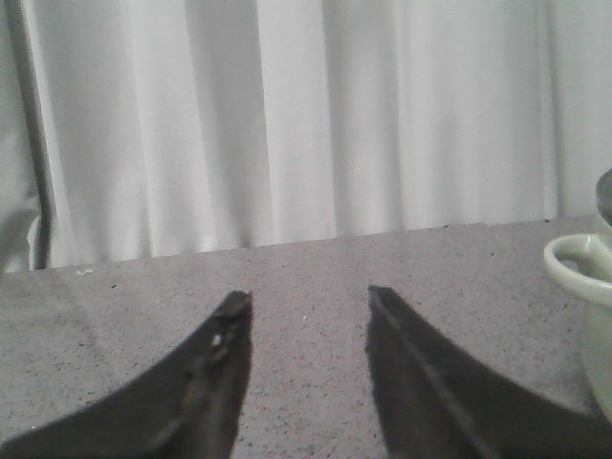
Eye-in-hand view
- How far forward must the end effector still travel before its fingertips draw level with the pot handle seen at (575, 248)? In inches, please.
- approximately 5.8 in
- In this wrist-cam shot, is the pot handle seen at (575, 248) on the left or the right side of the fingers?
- right
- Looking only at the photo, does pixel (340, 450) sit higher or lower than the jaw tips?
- lower
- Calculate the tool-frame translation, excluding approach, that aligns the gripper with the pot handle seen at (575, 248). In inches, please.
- right 6.1 in, down 1.7 in
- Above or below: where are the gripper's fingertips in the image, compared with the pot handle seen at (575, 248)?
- below
